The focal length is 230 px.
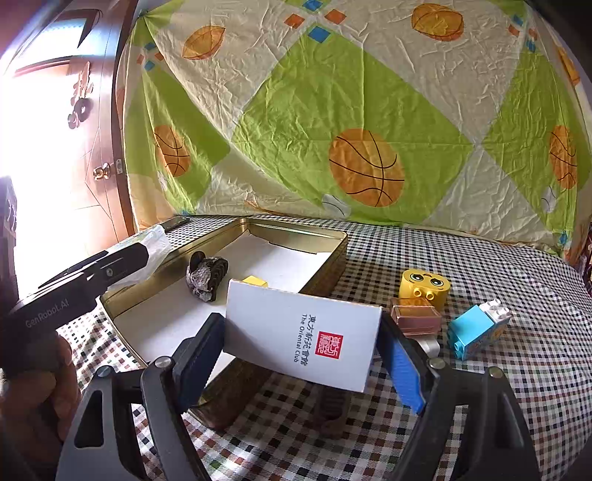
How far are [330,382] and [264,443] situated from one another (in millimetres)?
85

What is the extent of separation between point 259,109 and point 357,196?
286 mm

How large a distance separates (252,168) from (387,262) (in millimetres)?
373

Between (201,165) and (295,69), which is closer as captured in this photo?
(295,69)

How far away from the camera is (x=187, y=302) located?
252 mm

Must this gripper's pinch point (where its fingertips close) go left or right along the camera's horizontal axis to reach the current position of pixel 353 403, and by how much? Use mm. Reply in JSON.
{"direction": "right", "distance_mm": 41}

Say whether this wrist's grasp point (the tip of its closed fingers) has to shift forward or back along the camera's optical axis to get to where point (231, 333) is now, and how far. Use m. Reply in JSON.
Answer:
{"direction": "back", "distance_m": 0.022}

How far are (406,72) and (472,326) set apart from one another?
448 mm

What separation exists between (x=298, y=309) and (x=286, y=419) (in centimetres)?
10.0

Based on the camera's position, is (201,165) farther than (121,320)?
Yes

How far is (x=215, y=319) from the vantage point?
10.3cm

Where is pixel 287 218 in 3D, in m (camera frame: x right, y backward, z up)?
(-0.027, -0.539, 0.086)

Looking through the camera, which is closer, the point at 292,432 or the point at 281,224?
the point at 292,432

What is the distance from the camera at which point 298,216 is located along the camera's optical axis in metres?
0.543

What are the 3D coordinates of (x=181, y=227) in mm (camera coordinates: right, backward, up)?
(-309, -542, 72)

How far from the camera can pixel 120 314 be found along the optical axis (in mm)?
215

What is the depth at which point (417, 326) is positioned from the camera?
0.167 metres

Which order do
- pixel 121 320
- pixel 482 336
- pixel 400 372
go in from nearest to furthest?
pixel 400 372 → pixel 482 336 → pixel 121 320

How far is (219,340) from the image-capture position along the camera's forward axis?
0.100 metres

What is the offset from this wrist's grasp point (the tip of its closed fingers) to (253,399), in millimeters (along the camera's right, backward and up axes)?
(-37, -23, -78)

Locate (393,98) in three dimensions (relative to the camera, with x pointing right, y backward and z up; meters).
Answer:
(0.182, -0.335, 0.301)

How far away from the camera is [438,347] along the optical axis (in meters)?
0.160

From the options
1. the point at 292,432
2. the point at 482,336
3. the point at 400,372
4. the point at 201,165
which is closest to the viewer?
the point at 400,372

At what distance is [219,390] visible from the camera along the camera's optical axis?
11.8 cm

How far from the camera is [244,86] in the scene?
396mm

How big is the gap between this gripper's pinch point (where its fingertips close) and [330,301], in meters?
0.039

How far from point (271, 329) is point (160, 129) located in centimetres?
67.4
